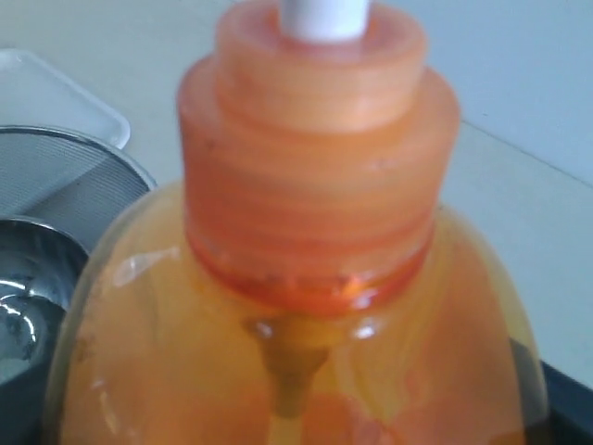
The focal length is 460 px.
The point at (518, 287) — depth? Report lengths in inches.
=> 13 in
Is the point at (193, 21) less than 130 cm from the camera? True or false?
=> True
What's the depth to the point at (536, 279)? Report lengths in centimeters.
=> 34 cm
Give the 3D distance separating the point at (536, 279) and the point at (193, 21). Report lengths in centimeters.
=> 44 cm
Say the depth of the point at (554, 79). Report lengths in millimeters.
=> 365 mm
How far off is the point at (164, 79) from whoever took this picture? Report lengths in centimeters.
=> 46 cm
